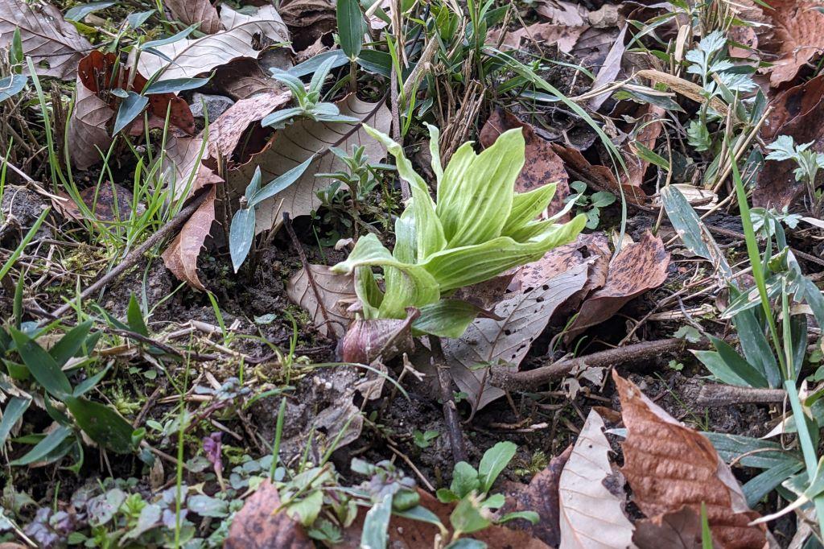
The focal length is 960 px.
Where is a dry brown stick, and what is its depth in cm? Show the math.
Pixel: (589, 362)
Edges: (492, 383), (708, 342)
Size in the image = sqrt((708 - 492)^2 + (383 - 342)^2) = 220 px
Physical size ≈ 11.4 cm
Distance from the camera = focal length * physical size / size in the image = 960 * 11.4 / 220 = 49.7 cm
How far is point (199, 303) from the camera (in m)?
0.527
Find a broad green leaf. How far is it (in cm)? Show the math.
Pixel: (419, 200)
Edges: (365, 125), (438, 249)
Size in the image = sqrt((438 - 365)^2 + (249 - 125)^2) = 144 px
Physical size ≈ 7.0 cm
Distance from the camera = focal length * physical size / size in the image = 960 * 7.0 / 144 = 46.7 cm
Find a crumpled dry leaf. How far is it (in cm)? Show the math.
Pixel: (681, 471)
Edges: (612, 372), (754, 546)
Size in the image = sqrt((754 - 612)^2 + (546 - 372)^2) = 225 px
Physical size ≈ 10.1 cm
Distance from the camera = focal length * physical size / size in the image = 960 * 10.1 / 225 = 43.1 cm
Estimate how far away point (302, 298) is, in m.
0.534
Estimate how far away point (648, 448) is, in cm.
43.8
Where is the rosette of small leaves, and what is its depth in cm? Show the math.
Pixel: (455, 234)
Edges: (364, 311), (522, 165)
Size in the image = sqrt((522 - 364)^2 + (311 - 165)^2) = 215 px
Physical size ≈ 10.5 cm
Distance from the camera = focal length * physical size / size in the image = 960 * 10.5 / 215 = 46.9 cm
